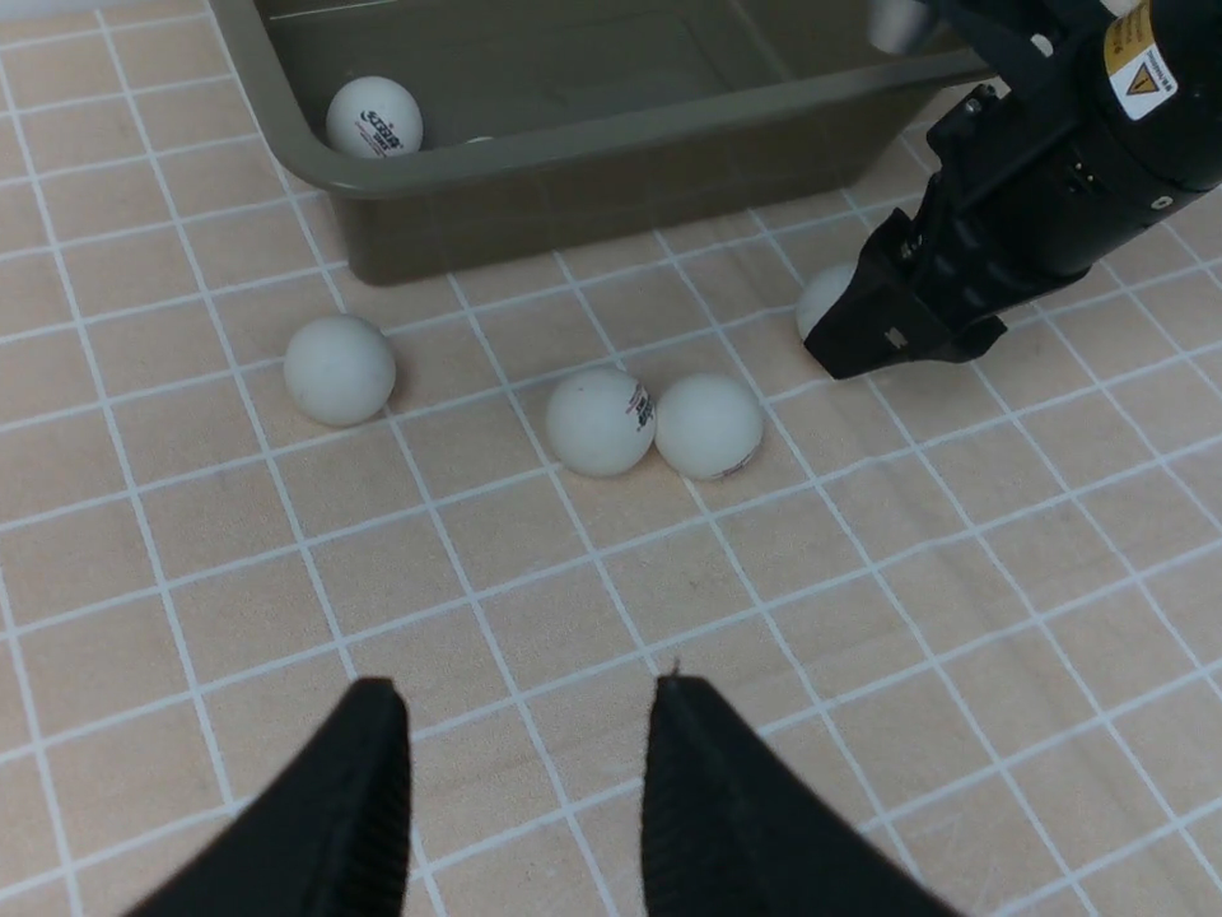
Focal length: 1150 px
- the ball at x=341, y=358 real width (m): 0.039
